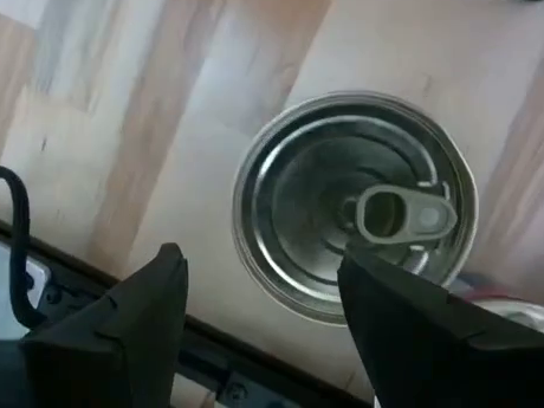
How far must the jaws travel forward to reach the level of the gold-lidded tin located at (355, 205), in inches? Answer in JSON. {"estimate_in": 1.9}
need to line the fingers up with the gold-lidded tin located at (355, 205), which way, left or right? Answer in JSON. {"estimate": "right"}
